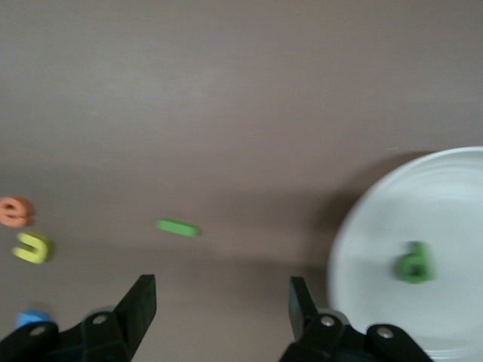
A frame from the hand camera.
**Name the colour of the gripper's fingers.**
The gripper's fingers are black.

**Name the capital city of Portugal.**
Lisbon

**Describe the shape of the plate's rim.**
Round and curved

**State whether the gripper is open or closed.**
It is open

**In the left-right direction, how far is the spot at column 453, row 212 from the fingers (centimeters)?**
Taken left-right from the claw, the spot at column 453, row 212 is located 17.9cm to the right.

